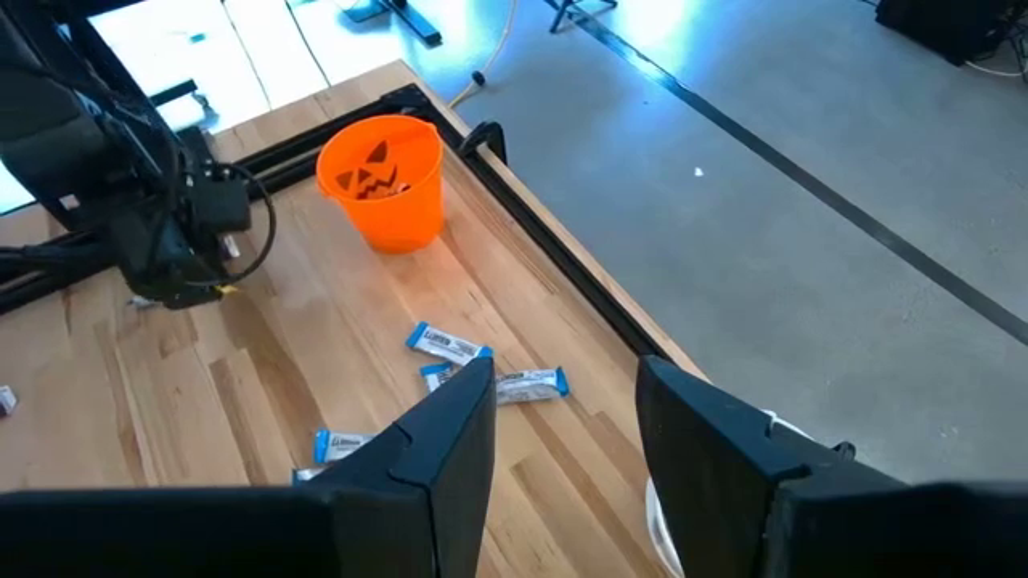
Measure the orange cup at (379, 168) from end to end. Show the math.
Physical size ≈ 16.8 cm
Edge pixels: (379, 116), (379, 249)
Apparent size = 249 - 116 = 133 px
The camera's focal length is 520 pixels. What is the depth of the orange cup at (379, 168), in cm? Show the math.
Distance = focal length * physical size / apparent size = 520 * 16.8 / 133 = 65.7 cm
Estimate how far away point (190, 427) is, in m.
0.55
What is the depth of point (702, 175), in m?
1.93
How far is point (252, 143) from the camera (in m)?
0.80
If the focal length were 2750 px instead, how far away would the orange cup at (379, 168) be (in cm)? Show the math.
Distance = focal length * physical size / apparent size = 2750 * 16.8 / 133 = 347.4 cm
